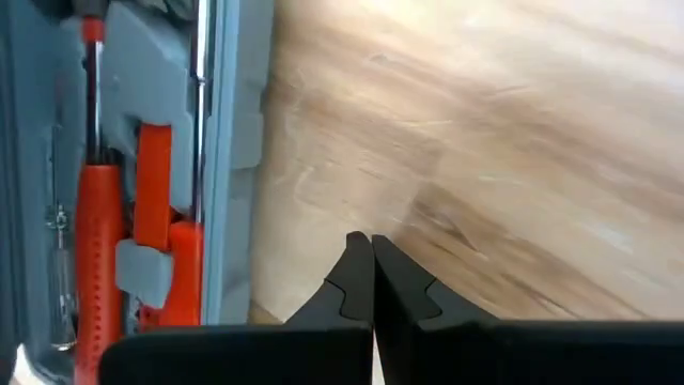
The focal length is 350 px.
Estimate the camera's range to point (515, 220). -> 0.098 m.
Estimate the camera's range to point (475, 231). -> 0.103 m.
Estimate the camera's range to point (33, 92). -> 0.124 m.
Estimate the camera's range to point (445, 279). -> 0.111 m.
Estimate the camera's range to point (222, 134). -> 0.104 m.
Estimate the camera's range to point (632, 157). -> 0.086 m.
